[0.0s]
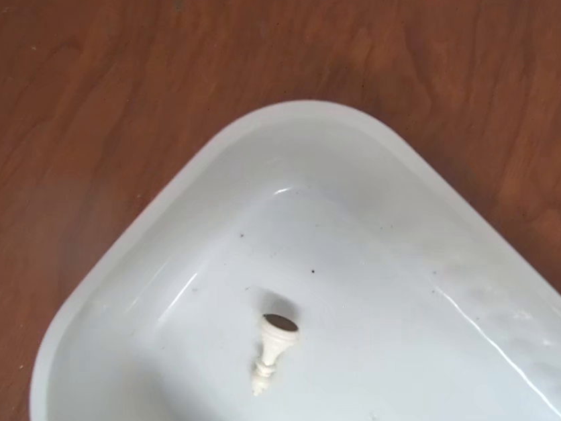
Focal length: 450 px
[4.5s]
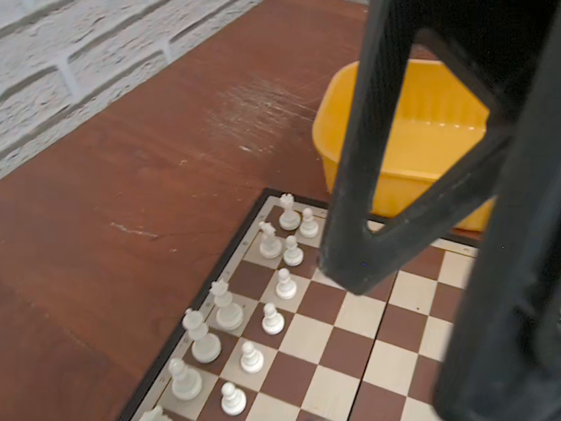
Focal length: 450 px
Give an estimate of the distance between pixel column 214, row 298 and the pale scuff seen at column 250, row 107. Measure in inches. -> 10.7
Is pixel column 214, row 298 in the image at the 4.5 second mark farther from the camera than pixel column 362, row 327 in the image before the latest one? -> yes
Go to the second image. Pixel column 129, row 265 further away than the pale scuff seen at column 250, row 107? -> no
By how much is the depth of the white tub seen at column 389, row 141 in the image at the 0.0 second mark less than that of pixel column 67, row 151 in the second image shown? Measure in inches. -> 15.5
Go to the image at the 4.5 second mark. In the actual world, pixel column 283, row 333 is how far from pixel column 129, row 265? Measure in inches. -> 6.6
